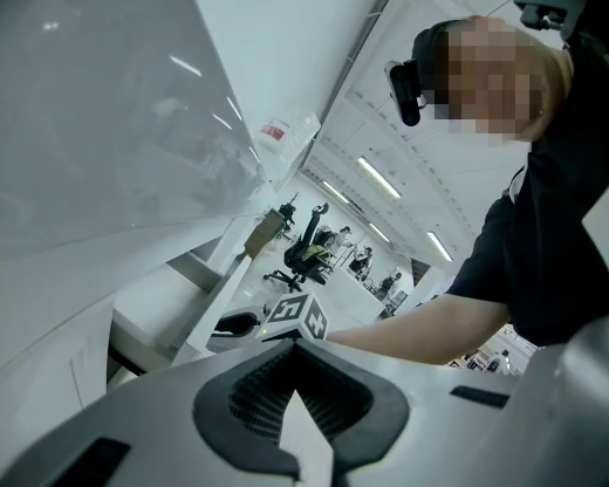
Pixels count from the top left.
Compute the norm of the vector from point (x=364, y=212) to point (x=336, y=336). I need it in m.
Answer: 5.93
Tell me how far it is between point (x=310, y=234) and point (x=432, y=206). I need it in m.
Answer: 3.23
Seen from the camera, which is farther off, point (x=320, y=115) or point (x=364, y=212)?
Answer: point (x=364, y=212)
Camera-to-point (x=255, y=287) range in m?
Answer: 1.84
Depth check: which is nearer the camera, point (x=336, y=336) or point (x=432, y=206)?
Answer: point (x=336, y=336)
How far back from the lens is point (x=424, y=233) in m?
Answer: 5.02
